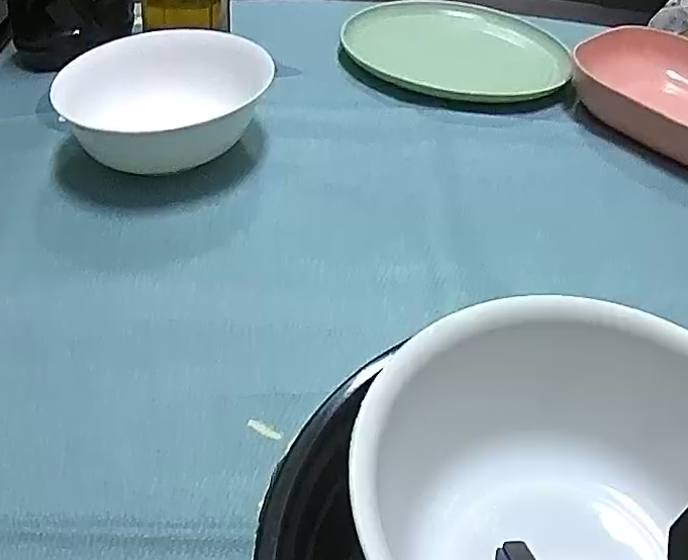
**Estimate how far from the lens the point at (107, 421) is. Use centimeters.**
23.9 centimeters from the camera.

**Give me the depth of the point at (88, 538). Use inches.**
Around 8.1 inches.

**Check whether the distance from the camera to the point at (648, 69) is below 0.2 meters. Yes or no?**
No

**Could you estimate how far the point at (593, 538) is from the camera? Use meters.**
Estimated at 0.176 meters.

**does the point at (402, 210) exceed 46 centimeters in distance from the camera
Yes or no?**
No

